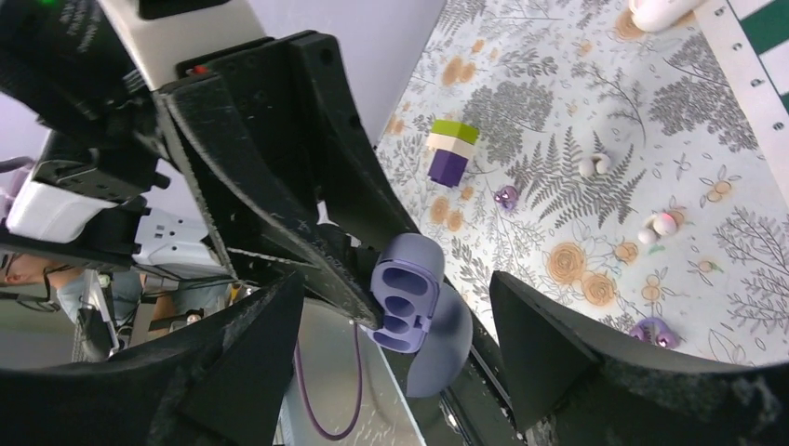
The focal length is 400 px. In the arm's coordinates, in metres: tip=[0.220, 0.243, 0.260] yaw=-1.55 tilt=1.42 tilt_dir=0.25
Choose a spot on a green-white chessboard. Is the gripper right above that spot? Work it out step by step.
Green-white chessboard: at (743, 25)
Spot straight below the gripper: (413, 280)
Offset right in the picture ~ 0.090 m
Offset up in the picture ~ 0.215 m
Picture right, in the arm's axes = (cos(yaw), sin(yaw)) = (cos(-1.55), sin(-1.55)) = (0.021, -1.000)
Picture up, in the arm's axes = (-sin(yaw), cos(yaw)) = (1.000, 0.021)
Move = offset right * picture right + offset up * picture up = 0.090 * (0.021, -1.000) + 0.215 * (1.000, 0.021) = (0.217, -0.085) m
Goal = tip + move = (0.220, 0.243) + (0.217, -0.085) = (0.437, 0.158) m
Distance to move = sqrt(0.217**2 + (-0.085)**2) = 0.233 m
Lined up (within 0.02 m)? 0.233 >= 0.02, so no
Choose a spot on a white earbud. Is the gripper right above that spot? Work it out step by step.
White earbud: at (595, 163)
Spot straight below the gripper: (413, 280)
Offset right in the picture ~ -0.038 m (as if seen from straight overhead; perspective puts the point's pixel right of the landing spot)
Offset up in the picture ~ 0.163 m
Picture right, in the arm's axes = (cos(yaw), sin(yaw)) = (cos(-1.55), sin(-1.55)) = (0.021, -1.000)
Picture up, in the arm's axes = (-sin(yaw), cos(yaw)) = (1.000, 0.021)
Move = offset right * picture right + offset up * picture up = -0.038 * (0.021, -1.000) + 0.163 * (1.000, 0.021) = (0.162, 0.041) m
Goal = tip + move = (0.220, 0.243) + (0.162, 0.041) = (0.382, 0.284) m
Distance to move = sqrt(0.162**2 + 0.041**2) = 0.167 m
Lined up (within 0.02 m)? 0.167 >= 0.02, so no
